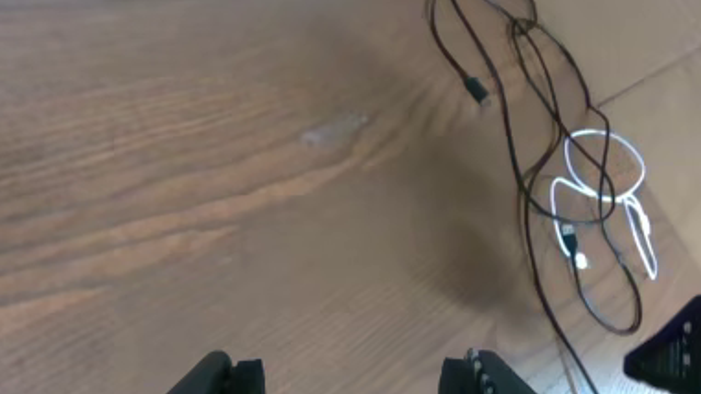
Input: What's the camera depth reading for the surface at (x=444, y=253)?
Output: About 55.1 cm.
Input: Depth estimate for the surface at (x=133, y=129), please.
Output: About 41.4 cm.
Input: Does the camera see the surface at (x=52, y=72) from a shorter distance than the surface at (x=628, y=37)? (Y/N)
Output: Y.
